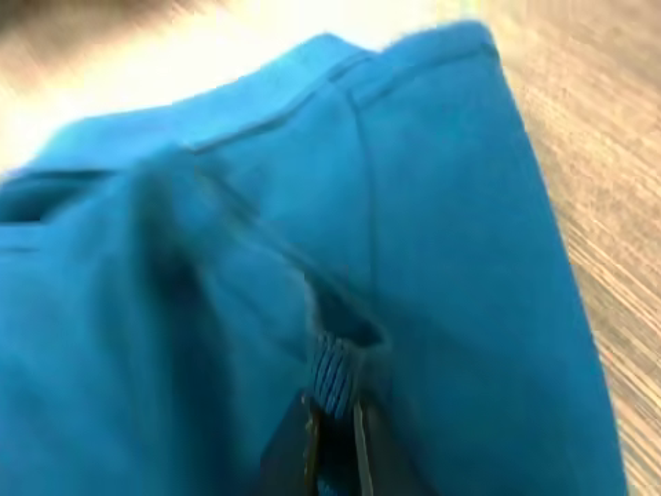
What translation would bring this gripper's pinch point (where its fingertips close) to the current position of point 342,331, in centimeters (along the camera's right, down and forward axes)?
(0.1, -0.7, 5.3)

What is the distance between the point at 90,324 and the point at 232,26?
0.560 feet

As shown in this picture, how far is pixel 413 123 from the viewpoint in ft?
0.56

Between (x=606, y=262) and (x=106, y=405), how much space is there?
18.3cm

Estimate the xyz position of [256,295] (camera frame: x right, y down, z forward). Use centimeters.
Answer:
(-2.6, 1.7, 15.7)

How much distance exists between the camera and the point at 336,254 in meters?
0.16

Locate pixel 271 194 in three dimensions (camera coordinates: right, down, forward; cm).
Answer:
(-2.3, -2.1, 17.7)

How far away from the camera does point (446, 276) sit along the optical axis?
14.9 centimetres

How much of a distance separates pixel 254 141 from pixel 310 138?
25 mm

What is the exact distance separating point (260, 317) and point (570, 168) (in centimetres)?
13.6

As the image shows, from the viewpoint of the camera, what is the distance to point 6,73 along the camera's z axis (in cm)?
25.9

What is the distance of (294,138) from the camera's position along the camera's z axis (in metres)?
0.18

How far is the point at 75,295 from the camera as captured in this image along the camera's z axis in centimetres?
16.3

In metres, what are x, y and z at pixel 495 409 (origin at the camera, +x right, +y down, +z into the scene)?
(0.049, 0.048, 0.131)

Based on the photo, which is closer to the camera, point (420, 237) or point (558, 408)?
point (558, 408)

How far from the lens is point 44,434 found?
152mm

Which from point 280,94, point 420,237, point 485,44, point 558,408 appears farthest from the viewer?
point 280,94

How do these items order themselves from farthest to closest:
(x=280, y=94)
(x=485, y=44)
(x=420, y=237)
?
(x=280, y=94)
(x=485, y=44)
(x=420, y=237)

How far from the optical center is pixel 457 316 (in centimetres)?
14.3

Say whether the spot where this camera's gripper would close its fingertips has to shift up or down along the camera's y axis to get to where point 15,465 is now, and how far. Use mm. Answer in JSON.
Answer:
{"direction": "down", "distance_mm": 38}

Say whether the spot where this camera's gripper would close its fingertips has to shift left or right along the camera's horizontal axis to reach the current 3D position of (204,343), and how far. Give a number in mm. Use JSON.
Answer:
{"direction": "left", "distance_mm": 46}

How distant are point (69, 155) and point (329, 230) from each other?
124 mm

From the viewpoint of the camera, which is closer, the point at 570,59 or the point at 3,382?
the point at 3,382

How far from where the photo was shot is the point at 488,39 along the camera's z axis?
0.581 ft

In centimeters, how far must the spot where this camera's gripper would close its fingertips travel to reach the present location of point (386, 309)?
5.7

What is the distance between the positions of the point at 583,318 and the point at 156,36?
0.823ft
